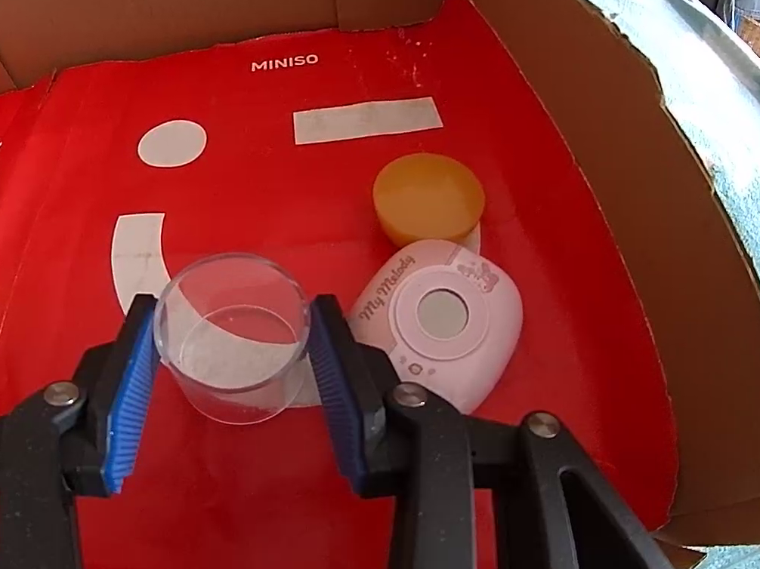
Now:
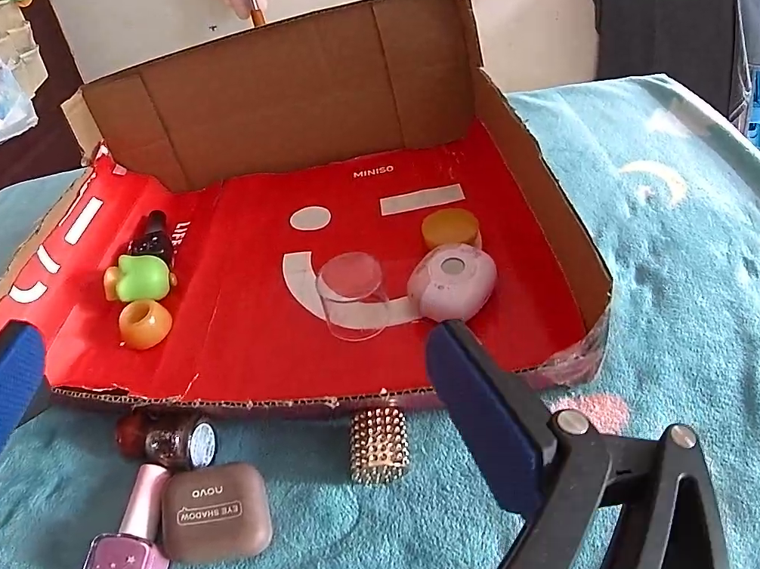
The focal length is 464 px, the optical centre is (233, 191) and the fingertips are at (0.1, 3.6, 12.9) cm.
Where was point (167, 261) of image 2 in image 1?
out of view
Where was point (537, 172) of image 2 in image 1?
[635, 106]
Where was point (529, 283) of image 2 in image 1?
[580, 320]
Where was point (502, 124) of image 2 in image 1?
[530, 4]
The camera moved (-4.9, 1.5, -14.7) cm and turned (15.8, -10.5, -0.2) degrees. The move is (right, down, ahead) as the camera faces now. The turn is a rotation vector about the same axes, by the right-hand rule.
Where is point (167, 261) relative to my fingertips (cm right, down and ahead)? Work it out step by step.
Same point in image 1: out of view, so can't triangulate
Depth ≈ 34.8 cm
Right of the camera ≈ -5.1 cm
Down from the camera ≈ 5.3 cm
From the fingertips = (right, down, depth) − fingertips = (-5.1, 5.3, 34.8) − (0.1, 3.6, 12.9) = (-5.2, 1.7, 21.9) cm
Is that point where the fingertips would close? no
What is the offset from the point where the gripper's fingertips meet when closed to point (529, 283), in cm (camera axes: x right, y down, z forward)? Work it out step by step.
Same point in image 1: (580, 320)
Lens distortion: large, but it has little effect on this depth
With the camera's turn undone = (580, 320) rotated by (-15.8, 10.5, 0.2) degrees = (805, 521)
Shift in x = 805 − 529 = 276 px
Pixels from centre = 805 − 233 = 572 px
Depth = (focal length × move right − pixels from centre × move ahead) ÷ shift = (464 × (-4.9) − 572 × (-14.7)) ÷ 276 = (-2273.6 − (-8408.4)) ÷ 276 = 6134.8 ÷ 276 = 22.2 cm
Right of the camera ≈ 16.9 cm
Down from the camera ≈ 5.2 cm
From the fingertips = (right, down, depth) − fingertips = (16.9, 5.2, 22.2) − (0.1, 3.6, 12.9) = (16.8, 1.6, 9.3) cm
Is that point where the fingertips would close? no
